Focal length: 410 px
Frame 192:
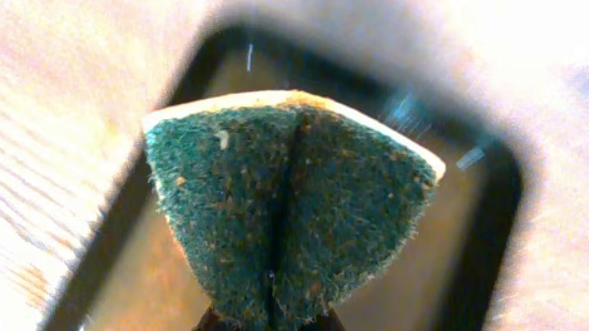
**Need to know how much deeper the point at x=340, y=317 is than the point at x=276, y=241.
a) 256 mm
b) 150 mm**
b) 150 mm

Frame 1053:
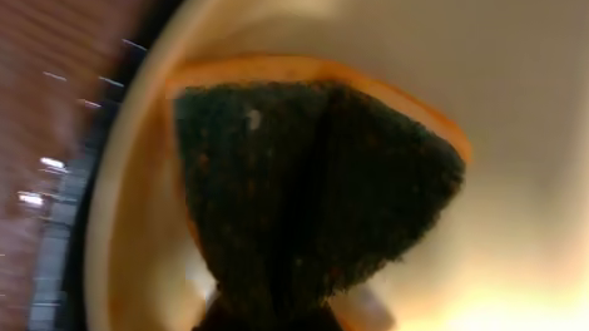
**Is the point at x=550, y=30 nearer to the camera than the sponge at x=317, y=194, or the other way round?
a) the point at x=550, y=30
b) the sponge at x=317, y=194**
b) the sponge at x=317, y=194

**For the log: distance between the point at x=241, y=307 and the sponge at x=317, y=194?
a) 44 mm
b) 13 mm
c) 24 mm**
c) 24 mm

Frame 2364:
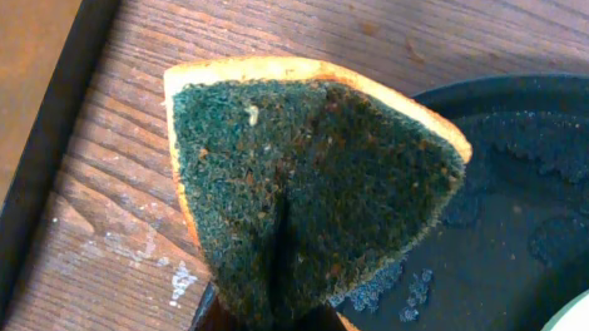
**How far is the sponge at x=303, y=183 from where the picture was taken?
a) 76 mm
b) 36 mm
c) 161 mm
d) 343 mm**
a) 76 mm

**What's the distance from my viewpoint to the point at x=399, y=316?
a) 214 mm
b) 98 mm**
a) 214 mm

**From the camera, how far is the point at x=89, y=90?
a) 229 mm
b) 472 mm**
a) 229 mm

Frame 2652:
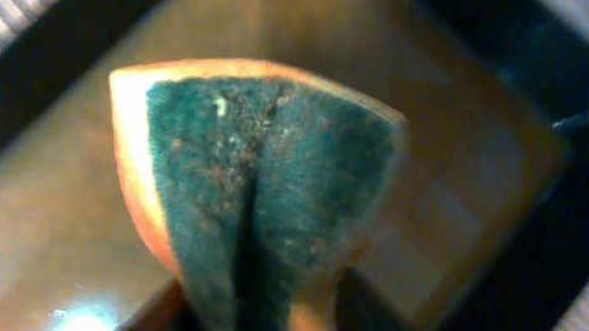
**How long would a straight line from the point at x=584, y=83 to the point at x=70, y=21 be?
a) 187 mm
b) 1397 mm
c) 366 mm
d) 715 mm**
a) 187 mm

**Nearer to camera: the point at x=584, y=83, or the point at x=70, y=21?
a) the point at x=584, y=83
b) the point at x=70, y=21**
b) the point at x=70, y=21

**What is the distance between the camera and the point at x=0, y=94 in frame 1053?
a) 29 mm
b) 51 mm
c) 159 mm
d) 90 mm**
d) 90 mm

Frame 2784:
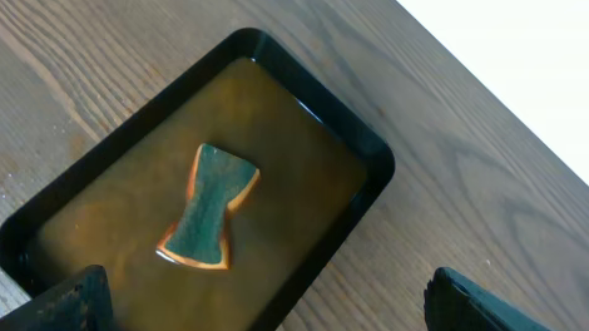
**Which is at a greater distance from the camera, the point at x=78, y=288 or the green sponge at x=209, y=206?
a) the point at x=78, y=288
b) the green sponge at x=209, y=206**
b) the green sponge at x=209, y=206

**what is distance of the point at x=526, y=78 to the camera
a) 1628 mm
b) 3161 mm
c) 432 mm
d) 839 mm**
c) 432 mm

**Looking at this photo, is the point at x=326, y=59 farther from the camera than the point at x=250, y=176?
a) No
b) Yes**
b) Yes

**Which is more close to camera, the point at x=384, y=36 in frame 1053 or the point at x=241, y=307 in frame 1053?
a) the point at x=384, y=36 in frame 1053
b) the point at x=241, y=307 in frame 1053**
b) the point at x=241, y=307 in frame 1053

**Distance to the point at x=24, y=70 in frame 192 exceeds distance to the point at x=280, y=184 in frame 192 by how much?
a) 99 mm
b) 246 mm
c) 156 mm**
c) 156 mm

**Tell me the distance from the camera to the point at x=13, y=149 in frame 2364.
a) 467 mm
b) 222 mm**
b) 222 mm

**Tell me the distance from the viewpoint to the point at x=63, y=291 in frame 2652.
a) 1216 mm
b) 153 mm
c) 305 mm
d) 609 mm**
b) 153 mm

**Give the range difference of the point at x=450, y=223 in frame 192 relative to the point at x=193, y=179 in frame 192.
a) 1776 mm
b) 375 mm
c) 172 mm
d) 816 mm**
c) 172 mm

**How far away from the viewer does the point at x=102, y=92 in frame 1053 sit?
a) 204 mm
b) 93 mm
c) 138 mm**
b) 93 mm

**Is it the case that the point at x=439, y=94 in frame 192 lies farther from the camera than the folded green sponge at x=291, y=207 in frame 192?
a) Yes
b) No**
a) Yes

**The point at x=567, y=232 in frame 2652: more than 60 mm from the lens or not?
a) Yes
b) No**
a) Yes

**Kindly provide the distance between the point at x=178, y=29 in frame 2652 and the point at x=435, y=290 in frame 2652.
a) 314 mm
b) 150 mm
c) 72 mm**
b) 150 mm

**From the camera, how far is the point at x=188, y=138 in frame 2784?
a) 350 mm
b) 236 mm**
a) 350 mm

